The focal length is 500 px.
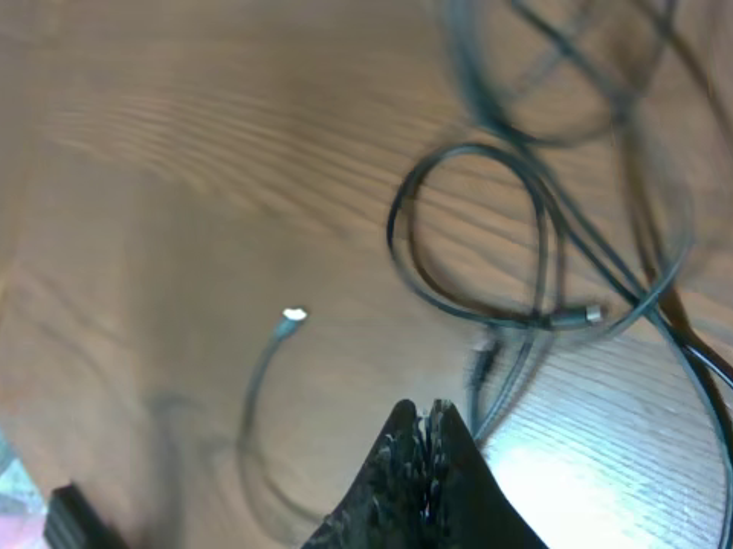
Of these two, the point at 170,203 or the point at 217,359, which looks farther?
the point at 170,203

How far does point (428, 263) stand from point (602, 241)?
106 mm

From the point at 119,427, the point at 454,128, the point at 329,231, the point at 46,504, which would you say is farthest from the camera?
the point at 46,504

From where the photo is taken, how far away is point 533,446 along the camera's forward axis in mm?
257

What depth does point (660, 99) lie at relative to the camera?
22.7 centimetres

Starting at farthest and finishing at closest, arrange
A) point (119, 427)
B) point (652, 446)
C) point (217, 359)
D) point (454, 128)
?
point (119, 427)
point (217, 359)
point (454, 128)
point (652, 446)

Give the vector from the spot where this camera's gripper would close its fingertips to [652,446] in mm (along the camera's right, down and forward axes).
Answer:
(126, 46, 125)

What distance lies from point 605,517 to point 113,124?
25.23 inches

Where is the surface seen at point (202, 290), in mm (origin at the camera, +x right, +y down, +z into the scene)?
(-149, 15, 469)

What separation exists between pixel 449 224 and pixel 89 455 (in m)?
0.53

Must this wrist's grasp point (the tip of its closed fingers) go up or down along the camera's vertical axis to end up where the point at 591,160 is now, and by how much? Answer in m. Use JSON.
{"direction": "up", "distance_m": 0.093}

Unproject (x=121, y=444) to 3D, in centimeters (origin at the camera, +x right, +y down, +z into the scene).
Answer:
(-25.9, 18.1, 55.0)

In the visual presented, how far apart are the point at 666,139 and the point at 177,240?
1.414 feet

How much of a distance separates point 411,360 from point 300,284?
0.382 ft

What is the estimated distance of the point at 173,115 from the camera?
1.726 ft

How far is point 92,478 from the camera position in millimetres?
589

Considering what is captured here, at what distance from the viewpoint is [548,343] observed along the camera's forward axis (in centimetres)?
25.6

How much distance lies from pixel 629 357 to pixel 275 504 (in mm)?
286

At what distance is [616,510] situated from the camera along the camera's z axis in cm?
22.9

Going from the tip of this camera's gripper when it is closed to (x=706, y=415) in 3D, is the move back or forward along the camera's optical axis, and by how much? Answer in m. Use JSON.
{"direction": "forward", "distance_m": 0.112}

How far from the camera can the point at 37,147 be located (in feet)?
2.56

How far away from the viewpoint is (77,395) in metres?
0.63

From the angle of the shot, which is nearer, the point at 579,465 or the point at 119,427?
the point at 579,465

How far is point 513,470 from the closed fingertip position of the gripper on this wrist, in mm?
198

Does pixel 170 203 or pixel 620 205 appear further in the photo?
pixel 170 203

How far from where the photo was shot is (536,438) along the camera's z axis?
10.10 inches

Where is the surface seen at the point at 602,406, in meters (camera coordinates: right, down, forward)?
(0.117, 0.065, 0.236)
